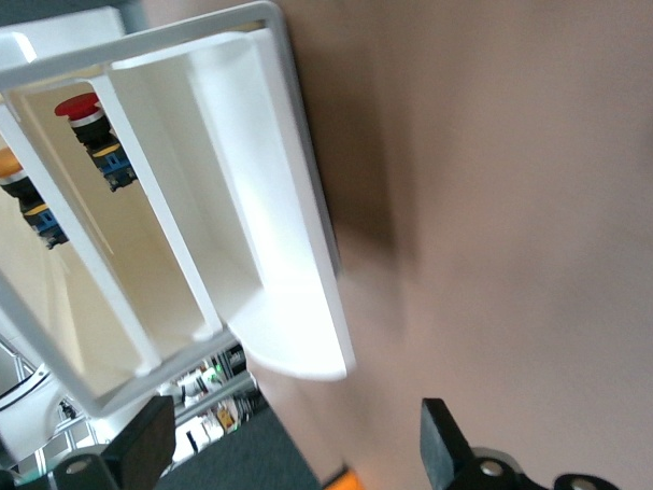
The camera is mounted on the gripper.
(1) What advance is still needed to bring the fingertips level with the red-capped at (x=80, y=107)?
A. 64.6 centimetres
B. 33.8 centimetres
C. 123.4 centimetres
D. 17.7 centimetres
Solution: D
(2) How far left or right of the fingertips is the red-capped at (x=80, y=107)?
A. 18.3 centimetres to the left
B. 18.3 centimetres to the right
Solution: A
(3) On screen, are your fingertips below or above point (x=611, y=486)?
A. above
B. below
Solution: A
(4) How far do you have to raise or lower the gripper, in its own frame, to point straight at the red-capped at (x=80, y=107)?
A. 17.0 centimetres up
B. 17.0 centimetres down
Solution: A
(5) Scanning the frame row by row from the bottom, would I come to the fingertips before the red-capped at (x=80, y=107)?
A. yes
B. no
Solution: A
